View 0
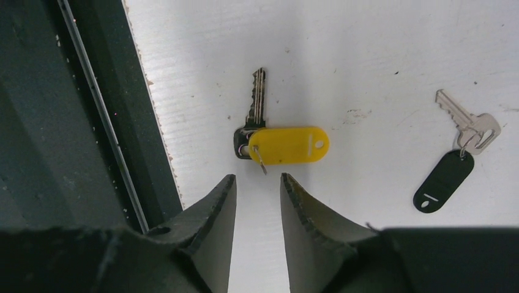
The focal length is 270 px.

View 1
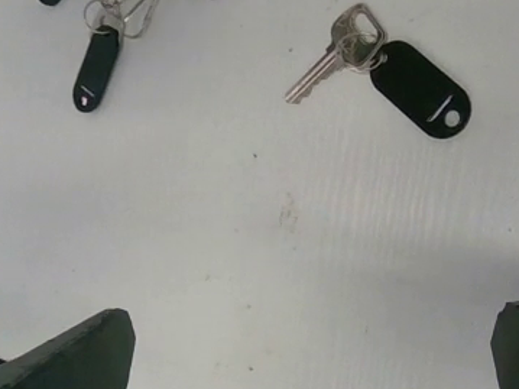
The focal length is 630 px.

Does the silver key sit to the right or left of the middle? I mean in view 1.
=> Right.
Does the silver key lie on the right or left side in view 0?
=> Right.
